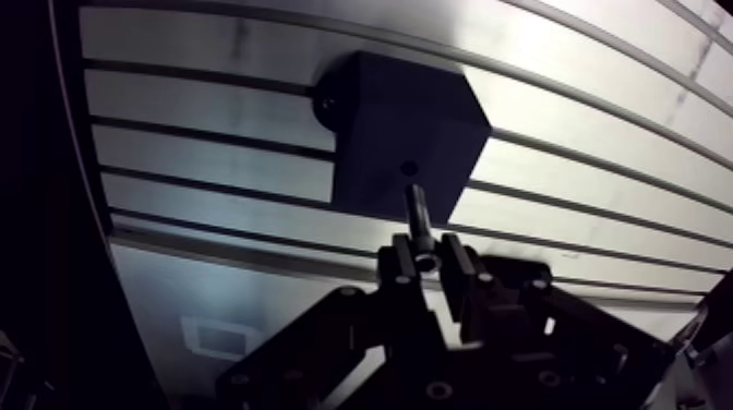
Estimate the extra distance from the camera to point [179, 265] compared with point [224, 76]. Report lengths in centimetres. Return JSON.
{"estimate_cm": 10.8}
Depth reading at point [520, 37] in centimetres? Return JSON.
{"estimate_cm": 24.3}
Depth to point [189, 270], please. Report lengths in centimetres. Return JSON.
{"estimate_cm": 38.3}
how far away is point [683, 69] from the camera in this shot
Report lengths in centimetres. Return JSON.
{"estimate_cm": 24.2}
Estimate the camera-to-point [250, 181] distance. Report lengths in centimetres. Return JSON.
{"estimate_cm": 32.7}
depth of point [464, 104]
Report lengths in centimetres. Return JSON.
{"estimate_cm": 22.8}
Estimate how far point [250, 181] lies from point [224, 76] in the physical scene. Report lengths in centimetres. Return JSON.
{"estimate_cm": 9.0}
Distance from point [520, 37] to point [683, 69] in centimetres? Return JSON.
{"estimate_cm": 15.4}
